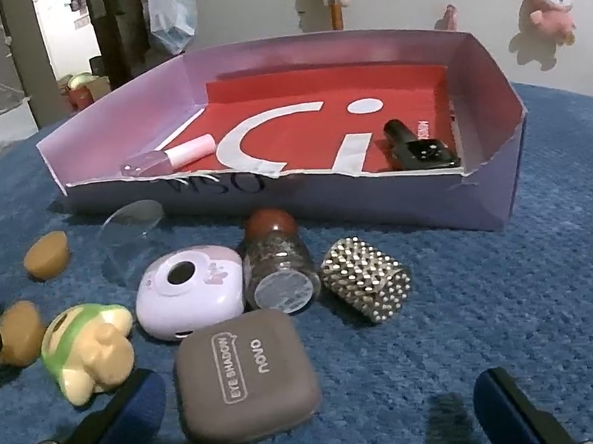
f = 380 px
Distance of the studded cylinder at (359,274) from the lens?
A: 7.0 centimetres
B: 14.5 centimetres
B

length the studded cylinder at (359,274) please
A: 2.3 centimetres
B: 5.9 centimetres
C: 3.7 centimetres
C

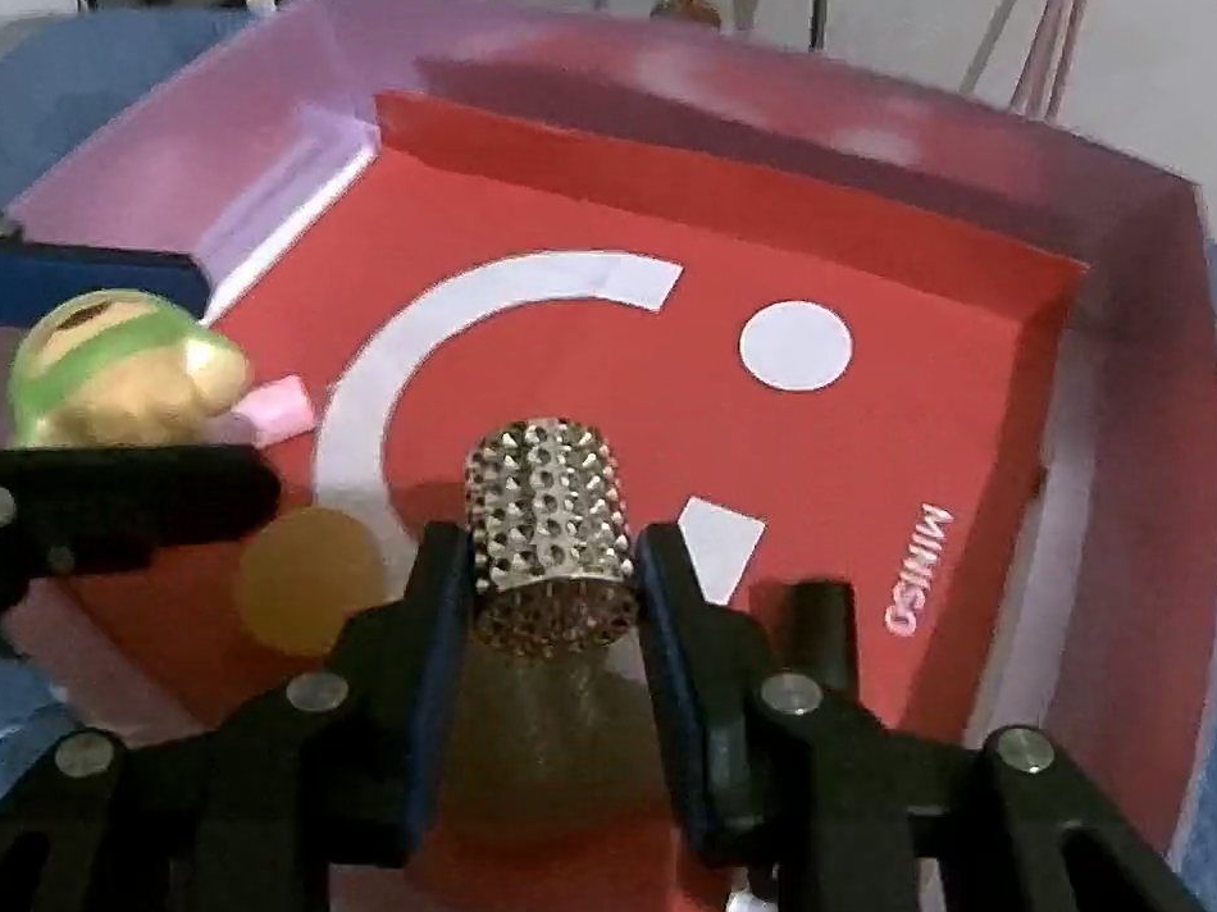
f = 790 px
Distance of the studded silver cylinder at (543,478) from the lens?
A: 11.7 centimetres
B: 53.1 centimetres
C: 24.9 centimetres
A

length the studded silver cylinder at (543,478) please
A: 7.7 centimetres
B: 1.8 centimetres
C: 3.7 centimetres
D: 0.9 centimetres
C

